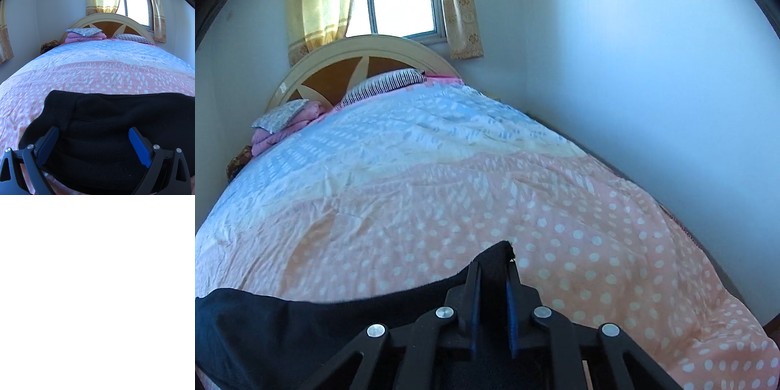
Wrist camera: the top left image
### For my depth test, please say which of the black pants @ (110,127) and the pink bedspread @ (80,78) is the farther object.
The pink bedspread

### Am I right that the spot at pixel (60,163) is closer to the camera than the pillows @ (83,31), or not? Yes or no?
Yes

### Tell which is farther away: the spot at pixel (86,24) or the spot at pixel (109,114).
The spot at pixel (86,24)

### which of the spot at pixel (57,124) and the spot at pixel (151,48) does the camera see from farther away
The spot at pixel (151,48)

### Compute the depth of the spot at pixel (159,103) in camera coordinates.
12.3 cm

